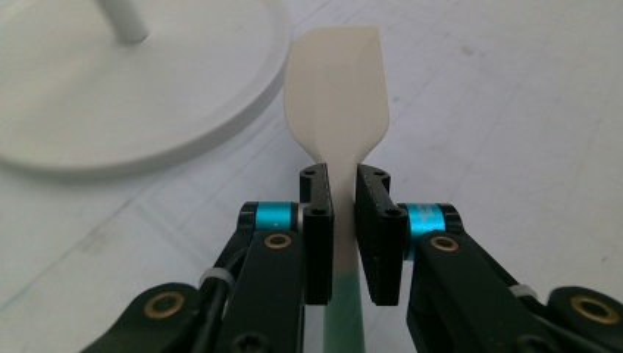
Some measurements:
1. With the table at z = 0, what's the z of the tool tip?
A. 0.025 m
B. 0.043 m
B.
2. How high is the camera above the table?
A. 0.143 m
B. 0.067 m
A.
